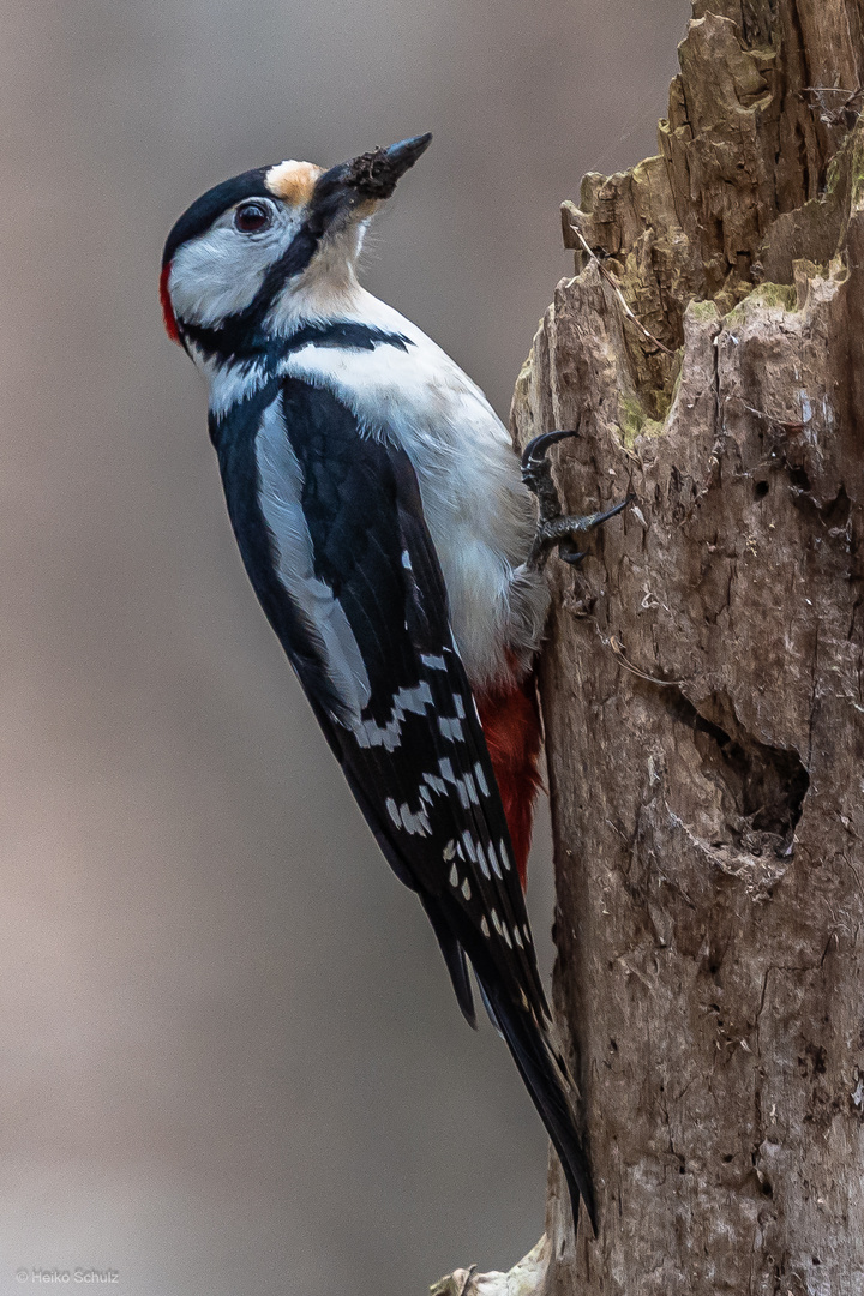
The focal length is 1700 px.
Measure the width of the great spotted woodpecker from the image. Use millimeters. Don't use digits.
sixty-two millimetres
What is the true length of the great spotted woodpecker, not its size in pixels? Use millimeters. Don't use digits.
two hundred twenty millimetres
